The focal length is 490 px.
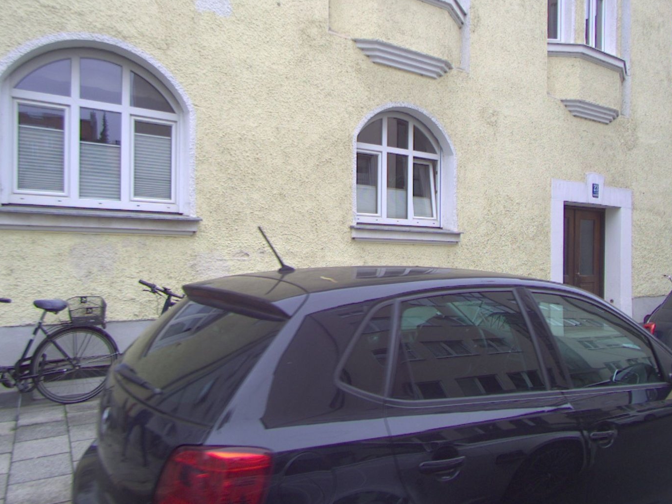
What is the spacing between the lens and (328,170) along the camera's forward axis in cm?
606

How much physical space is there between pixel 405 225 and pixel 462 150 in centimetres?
151

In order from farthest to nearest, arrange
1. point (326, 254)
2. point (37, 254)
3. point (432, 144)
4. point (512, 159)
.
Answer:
point (512, 159), point (432, 144), point (326, 254), point (37, 254)

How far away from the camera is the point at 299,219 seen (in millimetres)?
5840

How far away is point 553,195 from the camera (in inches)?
330

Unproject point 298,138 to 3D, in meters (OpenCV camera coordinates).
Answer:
(-0.45, -1.31, 5.80)

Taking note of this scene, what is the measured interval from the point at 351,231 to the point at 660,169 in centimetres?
798

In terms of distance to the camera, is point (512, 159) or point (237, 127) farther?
point (512, 159)

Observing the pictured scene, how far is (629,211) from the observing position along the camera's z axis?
9674 mm

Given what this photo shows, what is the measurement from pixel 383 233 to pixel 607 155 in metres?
5.58

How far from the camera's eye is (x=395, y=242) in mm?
6617

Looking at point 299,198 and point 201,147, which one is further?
point 299,198

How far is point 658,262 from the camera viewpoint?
33.6ft

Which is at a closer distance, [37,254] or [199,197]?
[37,254]

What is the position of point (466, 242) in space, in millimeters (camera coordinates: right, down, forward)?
(1947, -141, 7319)

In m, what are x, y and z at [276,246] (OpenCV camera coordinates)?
(-0.71, -0.06, 5.70)

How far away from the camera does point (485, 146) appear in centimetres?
755

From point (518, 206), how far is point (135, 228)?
5.88 meters

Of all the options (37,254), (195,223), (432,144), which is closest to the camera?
(37,254)

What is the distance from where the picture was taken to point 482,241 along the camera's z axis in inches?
295

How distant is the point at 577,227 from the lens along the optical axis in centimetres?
1019

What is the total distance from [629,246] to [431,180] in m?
4.95

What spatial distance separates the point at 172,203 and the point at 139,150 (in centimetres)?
63
